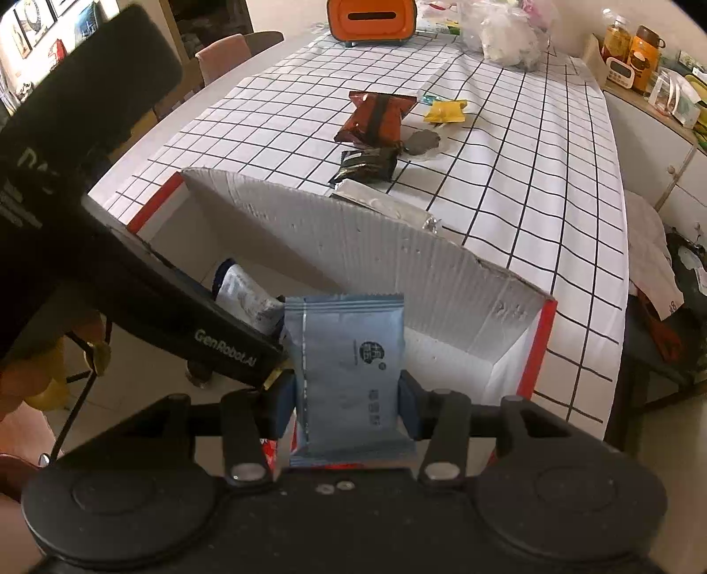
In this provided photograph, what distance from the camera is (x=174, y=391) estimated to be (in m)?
0.255

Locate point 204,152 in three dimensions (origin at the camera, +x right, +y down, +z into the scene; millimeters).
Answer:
(-213, -221, 422)

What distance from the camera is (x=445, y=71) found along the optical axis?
479 millimetres

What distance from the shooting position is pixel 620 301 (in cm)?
24.5

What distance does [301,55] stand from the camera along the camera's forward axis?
22.78 inches

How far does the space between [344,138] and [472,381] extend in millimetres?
309

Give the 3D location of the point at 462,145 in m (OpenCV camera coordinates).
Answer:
(0.146, -0.198, 0.368)

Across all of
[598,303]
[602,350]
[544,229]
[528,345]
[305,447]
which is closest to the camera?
[305,447]

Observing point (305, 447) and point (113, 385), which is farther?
point (113, 385)

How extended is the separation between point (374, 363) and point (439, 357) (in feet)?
0.404

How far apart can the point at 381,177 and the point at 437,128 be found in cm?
15.2

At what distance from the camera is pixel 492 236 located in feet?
0.970

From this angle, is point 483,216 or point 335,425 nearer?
point 335,425

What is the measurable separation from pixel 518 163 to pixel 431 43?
1.589 ft

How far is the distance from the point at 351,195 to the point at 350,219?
134 mm

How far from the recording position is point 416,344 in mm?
252

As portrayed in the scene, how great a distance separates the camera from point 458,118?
374mm

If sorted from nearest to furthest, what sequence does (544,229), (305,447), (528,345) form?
(305,447) → (528,345) → (544,229)

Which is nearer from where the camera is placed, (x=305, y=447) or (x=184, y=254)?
(x=305, y=447)

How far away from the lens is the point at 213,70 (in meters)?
0.685

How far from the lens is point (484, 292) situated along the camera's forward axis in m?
0.173

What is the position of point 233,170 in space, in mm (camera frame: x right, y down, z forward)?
(-148, -170, 387)

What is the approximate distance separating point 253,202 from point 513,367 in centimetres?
20.2
